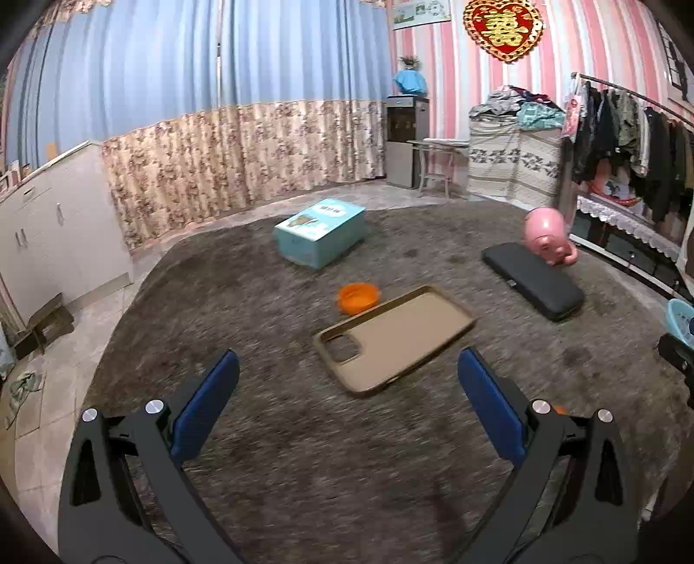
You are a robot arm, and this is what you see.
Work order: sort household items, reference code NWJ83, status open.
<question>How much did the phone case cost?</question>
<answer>The photo can't show what the phone case cost, so I can't tell.</answer>
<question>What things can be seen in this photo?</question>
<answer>There is a phone case, a tissue-style box, a small round orange item, a dark flat case, a pink figure, curtains, a white cabinet and a rack of clothes.</answer>
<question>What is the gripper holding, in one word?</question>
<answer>Nothing</answer>
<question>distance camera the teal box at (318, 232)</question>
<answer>Roughly 31.6 centimeters.</answer>
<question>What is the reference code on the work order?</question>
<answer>NWJ83</answer>
